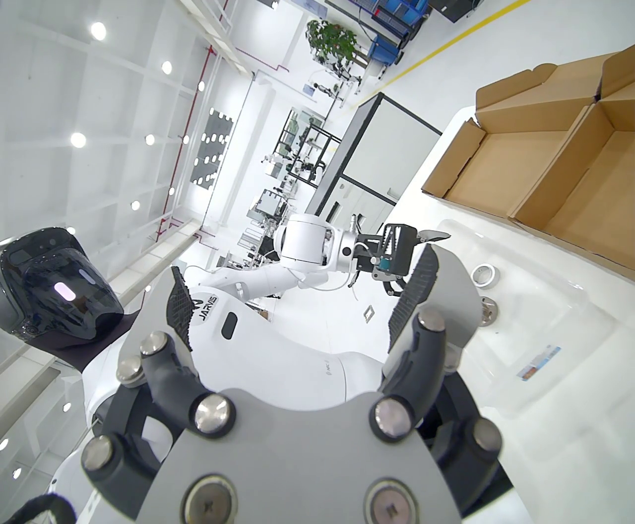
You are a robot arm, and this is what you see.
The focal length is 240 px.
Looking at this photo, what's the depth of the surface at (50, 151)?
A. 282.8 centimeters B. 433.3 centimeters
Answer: A
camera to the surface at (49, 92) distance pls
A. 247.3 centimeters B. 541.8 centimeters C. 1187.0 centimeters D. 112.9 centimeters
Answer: A
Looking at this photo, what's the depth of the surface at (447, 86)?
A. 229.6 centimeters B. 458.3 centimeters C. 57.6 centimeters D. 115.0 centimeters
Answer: A
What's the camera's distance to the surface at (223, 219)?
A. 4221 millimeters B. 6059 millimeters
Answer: B
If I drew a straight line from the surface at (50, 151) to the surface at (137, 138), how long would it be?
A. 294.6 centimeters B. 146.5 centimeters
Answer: B
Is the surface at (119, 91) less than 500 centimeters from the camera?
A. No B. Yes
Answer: B
